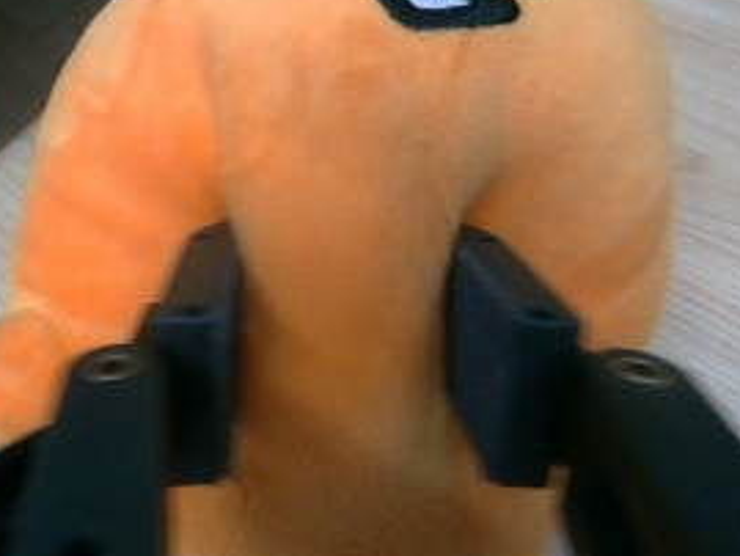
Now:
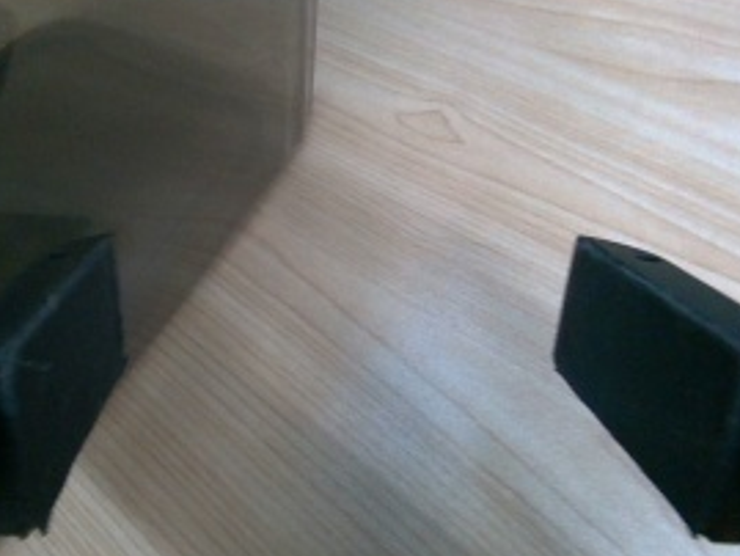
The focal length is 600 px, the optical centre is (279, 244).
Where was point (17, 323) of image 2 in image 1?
on the gripper
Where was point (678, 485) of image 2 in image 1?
on the gripper
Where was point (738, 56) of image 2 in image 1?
out of view
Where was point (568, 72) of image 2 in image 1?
out of view
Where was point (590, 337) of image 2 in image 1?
on the gripper
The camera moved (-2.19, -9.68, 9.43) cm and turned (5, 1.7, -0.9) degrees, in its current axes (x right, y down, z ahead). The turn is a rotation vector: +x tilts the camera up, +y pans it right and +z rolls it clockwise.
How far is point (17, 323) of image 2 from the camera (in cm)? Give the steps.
Same point in image 1: it moves with the camera, so can't triangulate
Depth by eye: about 7.1 cm
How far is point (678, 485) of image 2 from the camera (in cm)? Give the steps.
Same point in image 1: it moves with the camera, so can't triangulate
Depth by eye: about 7.4 cm
